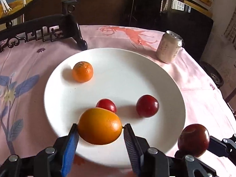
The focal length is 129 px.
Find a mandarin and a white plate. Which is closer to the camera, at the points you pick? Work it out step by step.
Mandarin: at (82, 71), depth ≈ 22.5 cm
White plate: at (142, 70), depth ≈ 28.2 cm
Comparison: 22.5 < 28.2
Closer: mandarin
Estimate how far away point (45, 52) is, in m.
0.315
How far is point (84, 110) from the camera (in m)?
0.211
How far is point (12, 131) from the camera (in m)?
0.169
